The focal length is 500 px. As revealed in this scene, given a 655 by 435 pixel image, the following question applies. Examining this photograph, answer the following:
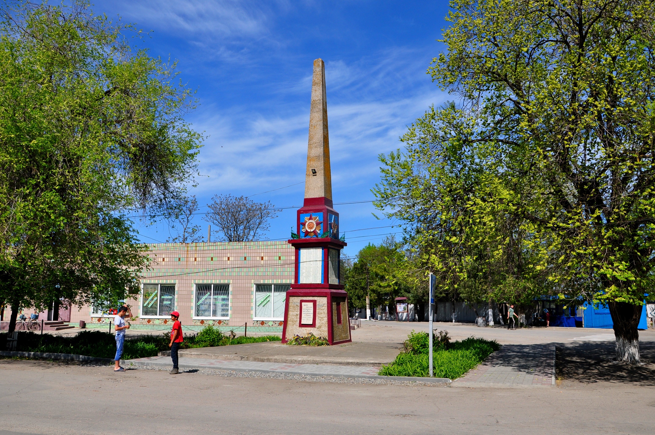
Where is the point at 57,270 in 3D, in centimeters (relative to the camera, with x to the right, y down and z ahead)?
(-799, 157, 1467)

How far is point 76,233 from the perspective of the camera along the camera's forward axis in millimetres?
14484

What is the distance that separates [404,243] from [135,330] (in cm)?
2105

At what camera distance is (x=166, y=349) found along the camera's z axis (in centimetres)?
1733

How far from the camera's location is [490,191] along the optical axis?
41.9ft

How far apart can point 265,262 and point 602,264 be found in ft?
71.5

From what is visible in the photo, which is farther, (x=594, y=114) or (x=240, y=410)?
(x=594, y=114)

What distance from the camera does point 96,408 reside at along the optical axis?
8312 millimetres

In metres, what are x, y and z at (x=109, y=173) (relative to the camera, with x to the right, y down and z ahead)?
(-6.67, -1.34, 15.14)

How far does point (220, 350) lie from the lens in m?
17.6

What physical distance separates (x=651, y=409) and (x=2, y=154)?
15917 mm

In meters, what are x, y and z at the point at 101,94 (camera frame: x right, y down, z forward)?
(-7.54, -4.10, 16.55)

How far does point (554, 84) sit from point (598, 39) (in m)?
3.14

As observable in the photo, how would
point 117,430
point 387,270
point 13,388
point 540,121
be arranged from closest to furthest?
point 117,430 → point 13,388 → point 540,121 → point 387,270

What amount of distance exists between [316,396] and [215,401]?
1998 millimetres

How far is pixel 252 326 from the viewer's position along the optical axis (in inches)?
1167

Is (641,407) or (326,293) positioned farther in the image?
(326,293)

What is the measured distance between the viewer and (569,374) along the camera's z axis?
13.3 meters

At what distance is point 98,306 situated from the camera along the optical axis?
17.1m

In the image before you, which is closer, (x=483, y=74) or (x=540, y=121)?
(x=540, y=121)

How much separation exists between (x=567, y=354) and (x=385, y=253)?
51.0 meters

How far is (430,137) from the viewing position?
15.6 metres

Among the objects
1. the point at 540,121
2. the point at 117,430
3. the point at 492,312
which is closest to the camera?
the point at 117,430
